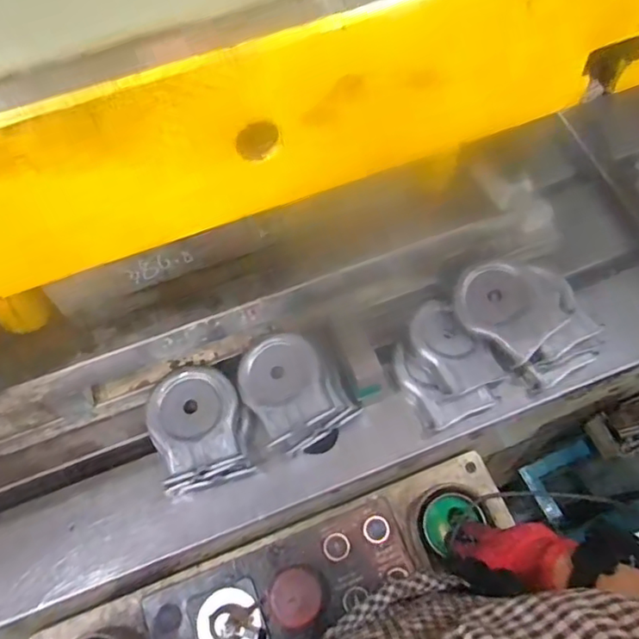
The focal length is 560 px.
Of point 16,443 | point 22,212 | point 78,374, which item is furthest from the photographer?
point 16,443

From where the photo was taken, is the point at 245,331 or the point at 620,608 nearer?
the point at 620,608

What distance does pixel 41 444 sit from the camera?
0.667 metres

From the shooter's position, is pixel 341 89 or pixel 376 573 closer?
pixel 341 89

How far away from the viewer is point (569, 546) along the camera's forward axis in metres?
0.500

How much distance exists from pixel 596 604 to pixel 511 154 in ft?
2.476

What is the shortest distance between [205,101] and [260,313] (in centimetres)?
37.8

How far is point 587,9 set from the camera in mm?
286

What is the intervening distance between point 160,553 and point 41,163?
49.4 cm

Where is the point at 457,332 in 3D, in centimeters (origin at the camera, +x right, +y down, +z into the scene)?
(16.0, 1.5, 65.3)

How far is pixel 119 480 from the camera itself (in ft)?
2.081

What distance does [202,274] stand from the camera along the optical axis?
57.8cm

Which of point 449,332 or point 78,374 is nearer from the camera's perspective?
point 78,374

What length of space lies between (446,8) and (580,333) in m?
0.474

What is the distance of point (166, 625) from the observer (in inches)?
24.31

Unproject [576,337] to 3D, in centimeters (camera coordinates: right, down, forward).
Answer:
(28.6, 2.0, 62.8)

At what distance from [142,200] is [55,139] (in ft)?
0.185

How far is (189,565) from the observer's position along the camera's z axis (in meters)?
0.628

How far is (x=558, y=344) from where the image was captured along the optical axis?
61.9cm

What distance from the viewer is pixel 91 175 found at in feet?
0.837

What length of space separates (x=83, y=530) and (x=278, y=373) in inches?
10.53

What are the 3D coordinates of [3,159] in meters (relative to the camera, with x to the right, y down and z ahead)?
(-0.131, -0.066, 0.234)

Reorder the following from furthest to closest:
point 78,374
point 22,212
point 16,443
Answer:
1. point 16,443
2. point 78,374
3. point 22,212
